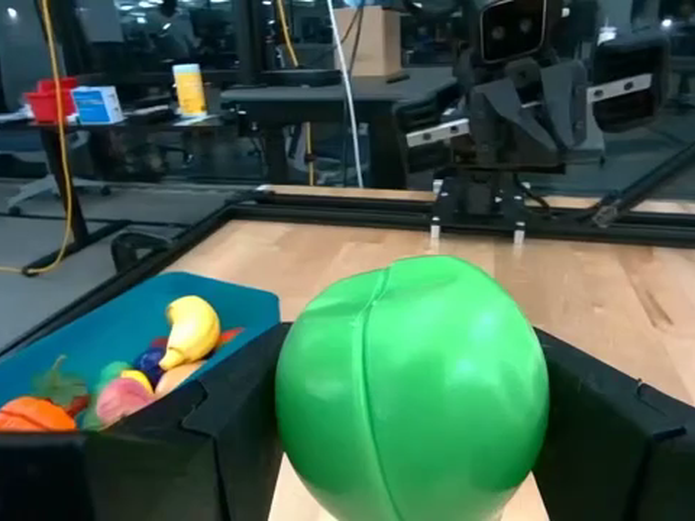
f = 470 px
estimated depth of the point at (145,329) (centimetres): 39.6
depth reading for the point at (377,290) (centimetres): 8.0
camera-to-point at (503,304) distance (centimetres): 7.8
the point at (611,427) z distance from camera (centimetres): 6.4
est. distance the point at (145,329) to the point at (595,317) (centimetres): 40.4
